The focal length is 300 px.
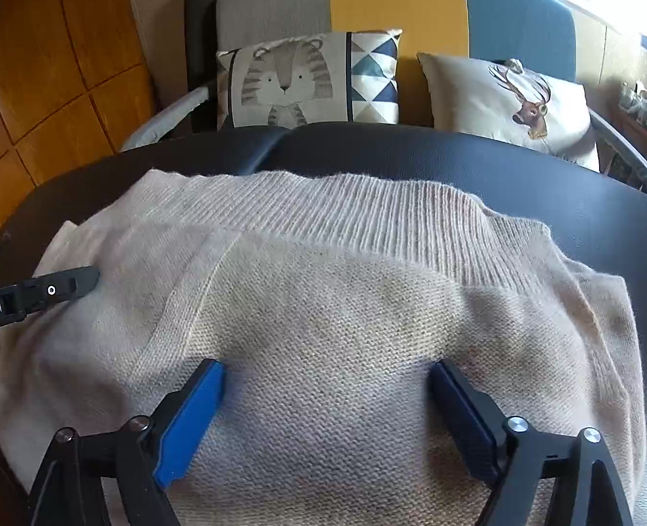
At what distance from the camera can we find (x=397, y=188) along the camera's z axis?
0.17 m

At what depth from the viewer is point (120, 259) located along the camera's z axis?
0.508 feet

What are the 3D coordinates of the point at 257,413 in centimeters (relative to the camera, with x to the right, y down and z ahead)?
(-2.4, 5.4, 9.4)

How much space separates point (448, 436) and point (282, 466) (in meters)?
0.06

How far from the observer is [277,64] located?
62.9cm

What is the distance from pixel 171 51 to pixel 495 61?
4.059 ft

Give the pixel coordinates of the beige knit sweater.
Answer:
(331, 328)

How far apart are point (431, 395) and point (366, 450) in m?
0.03

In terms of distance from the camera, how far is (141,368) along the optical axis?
101mm

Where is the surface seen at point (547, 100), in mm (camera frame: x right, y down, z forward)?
(546, -415, 486)

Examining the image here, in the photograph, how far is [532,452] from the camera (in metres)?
0.05

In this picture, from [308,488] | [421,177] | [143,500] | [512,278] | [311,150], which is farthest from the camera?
[311,150]

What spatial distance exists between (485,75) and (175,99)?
4.110 ft

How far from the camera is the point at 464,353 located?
0.11 m

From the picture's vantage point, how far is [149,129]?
0.55 metres

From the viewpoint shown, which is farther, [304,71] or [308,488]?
[304,71]

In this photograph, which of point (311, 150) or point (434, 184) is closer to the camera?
point (434, 184)

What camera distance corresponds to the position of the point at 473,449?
2.57 inches
